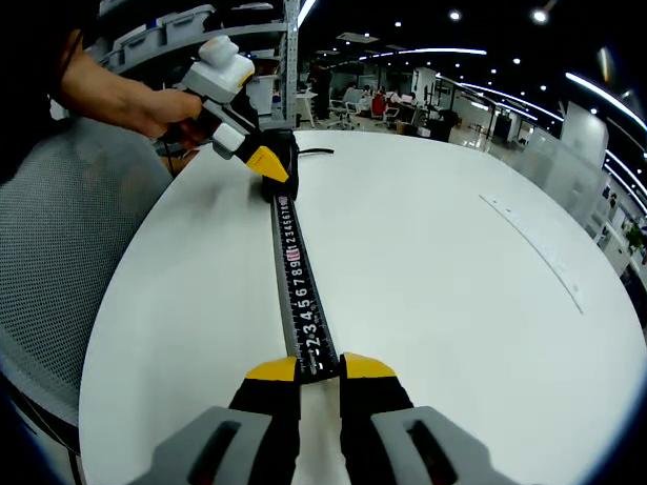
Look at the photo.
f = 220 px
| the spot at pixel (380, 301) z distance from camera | 16.9cm |
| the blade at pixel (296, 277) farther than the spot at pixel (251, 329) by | 2.6cm |
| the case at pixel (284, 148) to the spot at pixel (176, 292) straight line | 19.4cm |
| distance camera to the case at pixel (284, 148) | 24.4cm |
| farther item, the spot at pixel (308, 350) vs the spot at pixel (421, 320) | the spot at pixel (421, 320) |
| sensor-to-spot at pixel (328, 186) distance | 32.0cm |
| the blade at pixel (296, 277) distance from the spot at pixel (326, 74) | 523.6cm |
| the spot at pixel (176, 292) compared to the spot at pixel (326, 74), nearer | the spot at pixel (176, 292) |
